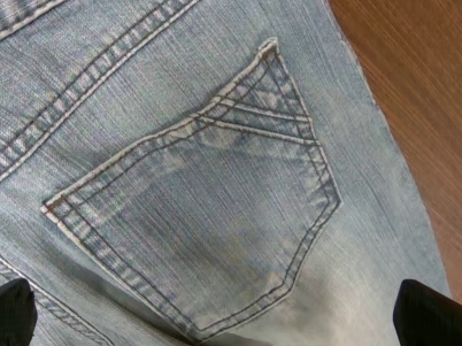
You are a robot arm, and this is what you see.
**Question:** Determine how far the end effector tips are from the back pocket seen at <198, 215>. (in inches)
**Answer:** 5 in

**Question:** Is the denim seen at <126, 147> on the left or right of the gripper as seen in the photo?
**Answer:** Left

**Question:** Camera distance of the denim seen at <126, 147>, in inches?
**Answer:** 8 in

